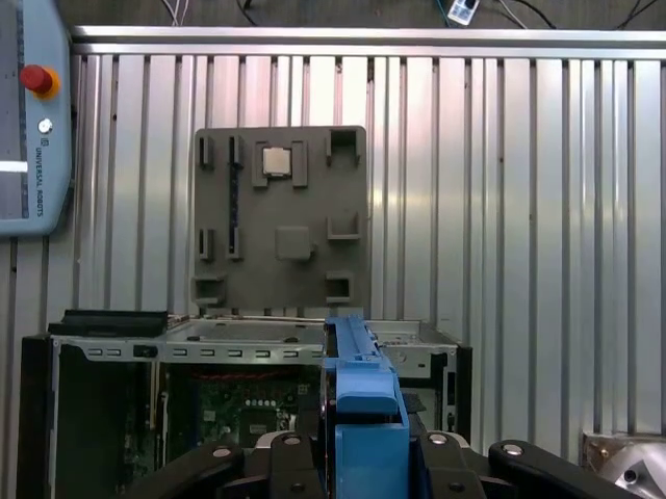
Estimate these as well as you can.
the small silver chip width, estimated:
0.032 meters
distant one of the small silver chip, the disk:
The small silver chip
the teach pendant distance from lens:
0.473 meters
